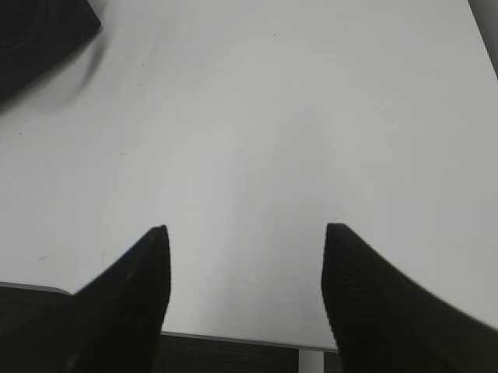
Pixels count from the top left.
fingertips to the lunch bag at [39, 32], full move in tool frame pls Left by 19.4cm; up by 4.3cm; forward by 29.9cm
